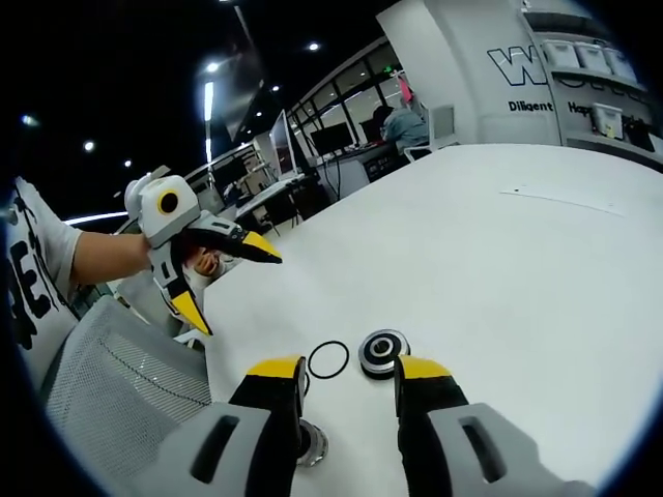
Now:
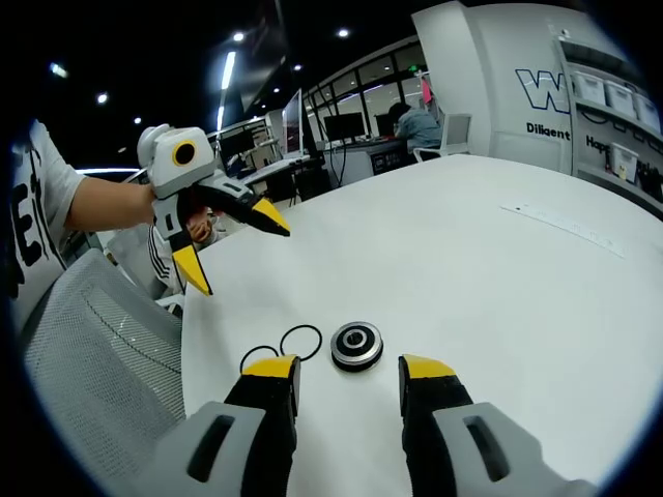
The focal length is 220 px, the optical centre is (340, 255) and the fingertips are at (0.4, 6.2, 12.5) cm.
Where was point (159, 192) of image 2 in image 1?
[152, 241]
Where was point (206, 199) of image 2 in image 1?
[199, 240]
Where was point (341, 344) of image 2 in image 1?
[368, 354]
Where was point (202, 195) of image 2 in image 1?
[194, 236]
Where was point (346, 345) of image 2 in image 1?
[374, 354]
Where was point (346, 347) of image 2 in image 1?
[374, 356]
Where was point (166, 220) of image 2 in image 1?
[162, 268]
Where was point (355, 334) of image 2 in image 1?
[381, 343]
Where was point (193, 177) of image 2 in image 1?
[181, 223]
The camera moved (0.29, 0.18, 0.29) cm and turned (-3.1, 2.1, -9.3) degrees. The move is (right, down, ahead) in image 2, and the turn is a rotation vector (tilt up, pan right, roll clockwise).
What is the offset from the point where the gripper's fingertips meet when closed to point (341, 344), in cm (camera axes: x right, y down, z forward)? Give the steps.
In image 1: (368, 354)
Lens distortion: small
Corrected for the turn = (368, 354) rotated by (3.1, -2.1, 9.3) degrees = (344, 342)
Disparity in x = 344 - 341 = 3 px, too small to triangulate
Depth ≈ 16.5 cm
Right of the camera ≈ 0.0 cm
Down from the camera ≈ 7.1 cm
Offset = (right, down, depth) - fingertips = (0.0, 7.1, 16.5) - (0.4, 6.2, 12.5) = (-0.4, 0.9, 4.0) cm
Would closing now pinch that exact spot? no
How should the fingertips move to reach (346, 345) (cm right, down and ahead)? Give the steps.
In image 1: (374, 354)
Lens distortion: small
Corrected for the turn = (374, 354) rotated by (3.1, -2.1, 9.3) degrees = (350, 343)
Disparity in x = 350 - 346 = 4 px, too small to triangulate
Depth ≈ 16.0 cm
Right of the camera ≈ 0.4 cm
Down from the camera ≈ 7.0 cm
Offset = (right, down, depth) - fingertips = (0.4, 7.0, 16.0) - (0.4, 6.2, 12.5) = (0.0, 0.8, 3.5) cm
Would closing now pinch that exact spot? no
